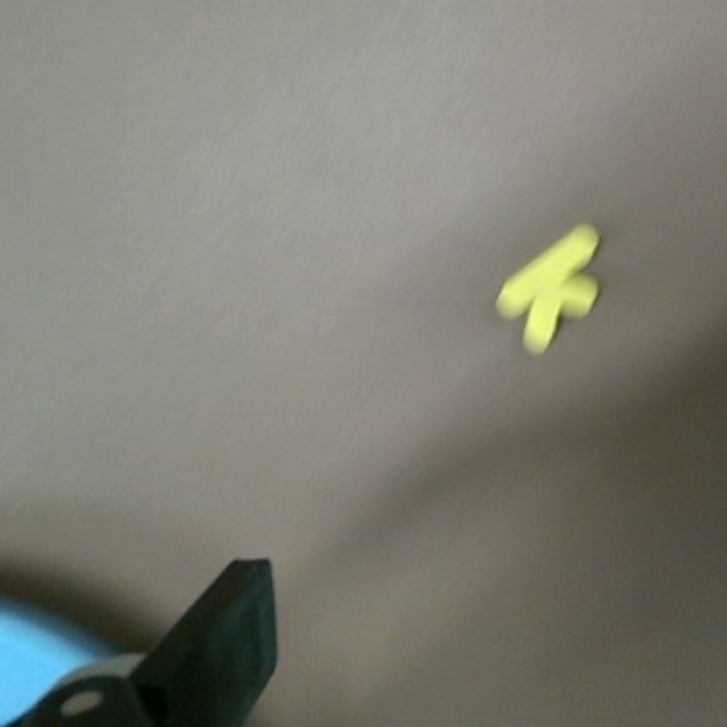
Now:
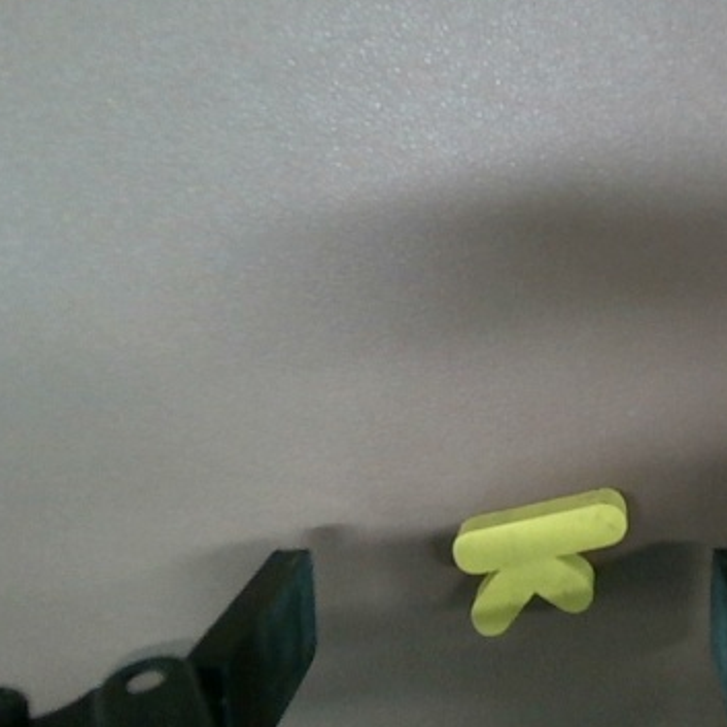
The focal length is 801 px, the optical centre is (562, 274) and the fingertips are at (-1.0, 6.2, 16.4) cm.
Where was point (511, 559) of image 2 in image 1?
[535, 295]
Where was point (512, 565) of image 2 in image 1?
[537, 300]
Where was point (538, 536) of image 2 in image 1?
[548, 274]
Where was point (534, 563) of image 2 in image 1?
[550, 293]
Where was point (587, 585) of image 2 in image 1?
[588, 291]
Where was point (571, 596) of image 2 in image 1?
[579, 308]
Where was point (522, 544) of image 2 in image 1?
[539, 284]
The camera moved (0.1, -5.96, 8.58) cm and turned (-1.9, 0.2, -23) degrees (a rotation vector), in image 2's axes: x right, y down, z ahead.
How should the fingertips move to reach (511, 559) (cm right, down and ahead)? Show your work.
Match in image 1: (535, 295)
Lens distortion: small
Without the rotation = (535, 295) rotated by (1.9, -0.2, 23) degrees = (531, 256)
Disparity in y = 256 − 559 = -303 px
Pixels from centre = 256 − 274 = -18 px
Depth = (focal length × move down − pixels from centre × move ahead) / disparity = (801 × (-5.96) − (-18) × 8.58) / (-303) = (-4773.96 − (-154.44)) / (-303) = -4619.52 / (-303) = 15.2 cm
Right of the camera = (x − centre x) × depth / focal length = (511 − 562) × 15.2 / 801 = -1.0 cm
Down from the camera = (y − centre y) × depth / focal length = (559 − 274) × 15.2 / 801 = 5.4 cm
Offset = (right, down, depth) − fingertips = (-1.0, 5.4, 15.2) − (-1.0, 6.2, 16.4) = (0.0, -0.8, -1.2) cm
Would closing now pinch that exact spot? yes
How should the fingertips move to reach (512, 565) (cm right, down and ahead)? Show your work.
Match in image 1: (537, 300)
Lens distortion: small
Without the rotation = (537, 300) rotated by (1.9, -0.2, 23) degrees = (531, 262)
Disparity in y = 262 − 565 = -303 px
Pixels from centre = 262 − 274 = -12 px
Depth = (focal length × move down − pixels from centre × move ahead) / disparity = (801 × (-5.96) − (-12) × 8.58) / (-303) = (-4773.96 − (-102.96)) / (-303) = -4671 / (-303) = 15.4 cm
Right of the camera = (x − centre x) × depth / focal length = (512 − 562) × 15.4 / 801 = -1.0 cm
Down from the camera = (y − centre y) × depth / focal length = (565 − 274) × 15.4 / 801 = 5.6 cm
Offset = (right, down, depth) − fingertips = (-1.0, 5.6, 15.4) − (-1.0, 6.2, 16.4) = (0.0, -0.6, -1.0) cm
Would closing now pinch that exact spot? yes
